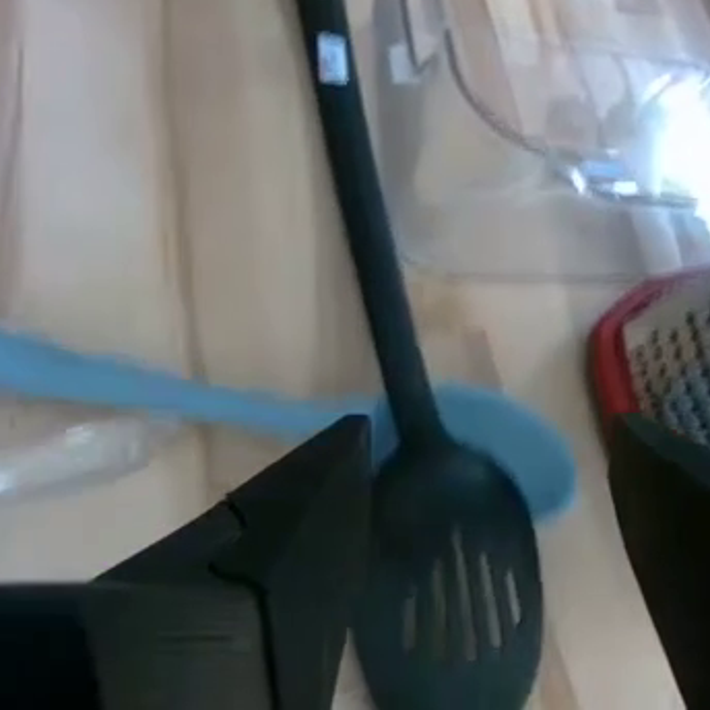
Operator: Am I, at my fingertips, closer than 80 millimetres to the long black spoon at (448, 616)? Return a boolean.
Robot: false
